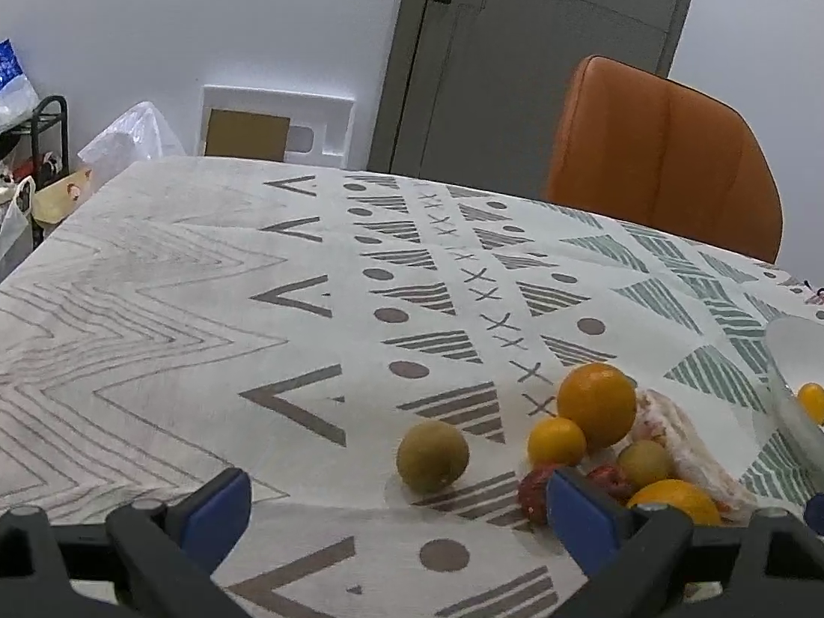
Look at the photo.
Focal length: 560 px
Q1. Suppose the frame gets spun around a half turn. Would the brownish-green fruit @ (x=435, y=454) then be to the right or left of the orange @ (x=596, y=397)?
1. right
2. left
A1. 1

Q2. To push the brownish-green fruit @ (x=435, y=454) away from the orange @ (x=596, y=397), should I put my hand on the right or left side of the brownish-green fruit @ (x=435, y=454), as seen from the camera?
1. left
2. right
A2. 2

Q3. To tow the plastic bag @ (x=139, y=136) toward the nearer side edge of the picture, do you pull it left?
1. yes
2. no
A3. 1

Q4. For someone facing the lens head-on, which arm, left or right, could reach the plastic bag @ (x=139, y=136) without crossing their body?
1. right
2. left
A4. 1

